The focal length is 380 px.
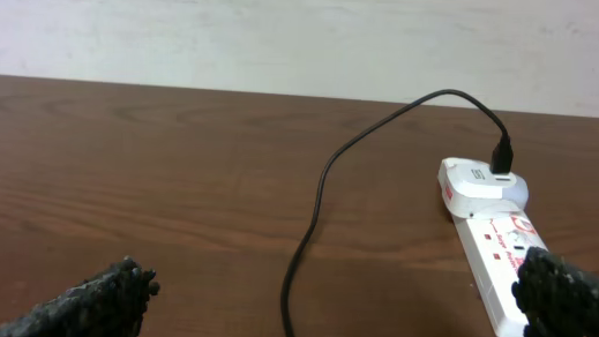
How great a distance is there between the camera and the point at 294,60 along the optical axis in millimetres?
583

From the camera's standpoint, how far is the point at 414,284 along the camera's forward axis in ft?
0.979

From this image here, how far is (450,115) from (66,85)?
62.2cm

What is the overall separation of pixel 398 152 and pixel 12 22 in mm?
633

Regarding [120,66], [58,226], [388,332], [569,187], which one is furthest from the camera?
[120,66]

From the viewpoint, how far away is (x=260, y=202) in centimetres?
38.3

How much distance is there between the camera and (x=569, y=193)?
1.311ft

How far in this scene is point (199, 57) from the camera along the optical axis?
597 millimetres

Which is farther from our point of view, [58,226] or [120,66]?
[120,66]

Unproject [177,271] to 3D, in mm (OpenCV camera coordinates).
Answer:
(-98, 83, 311)

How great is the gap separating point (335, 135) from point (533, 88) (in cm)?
33.5

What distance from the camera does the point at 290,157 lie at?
455mm

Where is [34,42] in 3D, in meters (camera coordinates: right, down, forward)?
(-0.429, -0.205, 0.620)

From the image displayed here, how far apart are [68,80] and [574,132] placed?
0.811 metres

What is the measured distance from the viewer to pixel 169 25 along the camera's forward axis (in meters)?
0.574

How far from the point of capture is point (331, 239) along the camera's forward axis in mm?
341

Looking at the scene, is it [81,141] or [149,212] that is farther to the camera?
[81,141]
